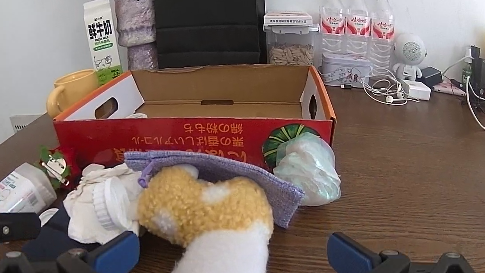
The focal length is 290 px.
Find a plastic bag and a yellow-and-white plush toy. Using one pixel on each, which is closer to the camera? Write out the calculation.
Plastic bag: pixel (306, 161), depth ≈ 23.5 cm
Yellow-and-white plush toy: pixel (221, 222), depth ≈ 18.1 cm
Comparison: 18.1 < 23.5
Closer to the camera: yellow-and-white plush toy
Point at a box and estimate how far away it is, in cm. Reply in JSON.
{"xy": [293, 99], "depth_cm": 47.8}
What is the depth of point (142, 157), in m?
0.216
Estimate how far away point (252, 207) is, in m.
0.188
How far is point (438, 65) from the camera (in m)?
0.586
